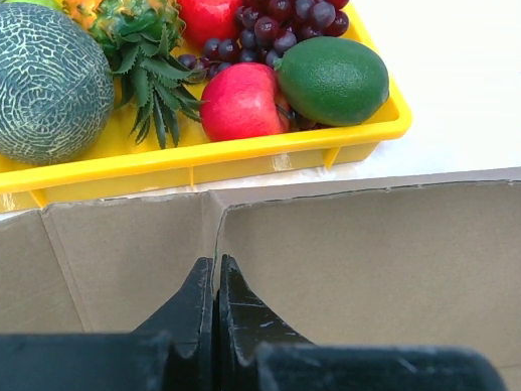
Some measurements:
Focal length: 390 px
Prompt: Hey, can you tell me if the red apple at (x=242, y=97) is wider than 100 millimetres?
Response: nope

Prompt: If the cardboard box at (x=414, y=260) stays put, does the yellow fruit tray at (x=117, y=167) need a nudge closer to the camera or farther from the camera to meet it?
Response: closer

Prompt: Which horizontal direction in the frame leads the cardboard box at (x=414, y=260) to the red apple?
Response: left

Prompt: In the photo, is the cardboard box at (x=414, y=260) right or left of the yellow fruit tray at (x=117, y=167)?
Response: right

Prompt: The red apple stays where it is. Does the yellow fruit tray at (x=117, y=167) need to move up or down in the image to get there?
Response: up

